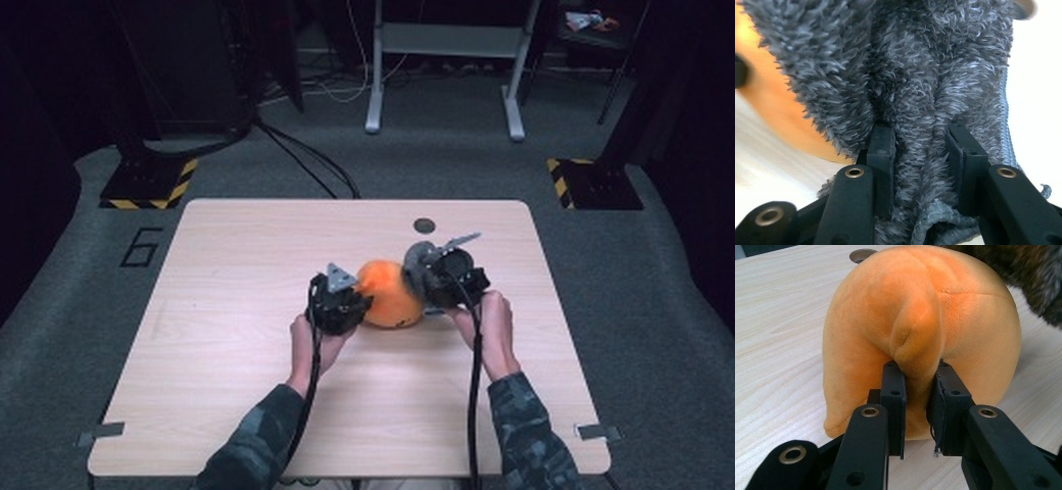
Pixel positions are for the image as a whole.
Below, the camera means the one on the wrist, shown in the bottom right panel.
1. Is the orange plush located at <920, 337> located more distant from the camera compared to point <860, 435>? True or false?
true
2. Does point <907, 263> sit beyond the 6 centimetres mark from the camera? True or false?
true
